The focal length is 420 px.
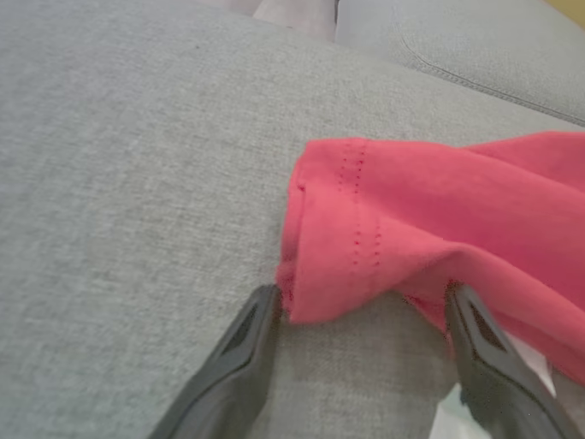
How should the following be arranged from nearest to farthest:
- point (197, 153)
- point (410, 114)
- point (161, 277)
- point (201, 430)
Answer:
point (201, 430), point (161, 277), point (197, 153), point (410, 114)

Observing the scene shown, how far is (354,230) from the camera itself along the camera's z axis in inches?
4.08

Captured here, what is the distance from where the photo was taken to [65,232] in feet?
0.379

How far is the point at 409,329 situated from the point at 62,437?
8.1cm

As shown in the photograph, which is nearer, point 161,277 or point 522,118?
point 161,277

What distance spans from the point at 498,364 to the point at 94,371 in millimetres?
82

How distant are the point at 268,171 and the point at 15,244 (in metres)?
0.074

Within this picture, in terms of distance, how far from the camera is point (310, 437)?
0.284 feet

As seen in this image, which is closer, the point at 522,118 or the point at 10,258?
the point at 10,258

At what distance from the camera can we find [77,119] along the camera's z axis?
0.152 metres

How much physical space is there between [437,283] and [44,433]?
92 mm

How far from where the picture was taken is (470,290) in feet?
0.311

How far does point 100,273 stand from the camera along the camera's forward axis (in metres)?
0.108

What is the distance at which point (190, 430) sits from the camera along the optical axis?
0.220 feet

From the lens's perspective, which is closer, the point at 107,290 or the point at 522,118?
the point at 107,290

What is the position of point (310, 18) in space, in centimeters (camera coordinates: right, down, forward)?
(6.9, -72.2, 159.2)

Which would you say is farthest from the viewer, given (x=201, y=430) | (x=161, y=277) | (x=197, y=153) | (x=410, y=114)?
(x=410, y=114)

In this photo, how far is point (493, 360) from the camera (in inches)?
2.88

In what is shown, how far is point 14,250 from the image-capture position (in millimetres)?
109

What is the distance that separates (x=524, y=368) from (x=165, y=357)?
2.97 inches

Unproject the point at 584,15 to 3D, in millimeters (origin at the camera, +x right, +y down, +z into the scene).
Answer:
(778, -554, 1056)

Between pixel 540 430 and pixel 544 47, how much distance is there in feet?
2.161

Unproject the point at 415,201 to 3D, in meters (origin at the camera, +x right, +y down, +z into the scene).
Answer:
(0.035, -0.005, 0.118)
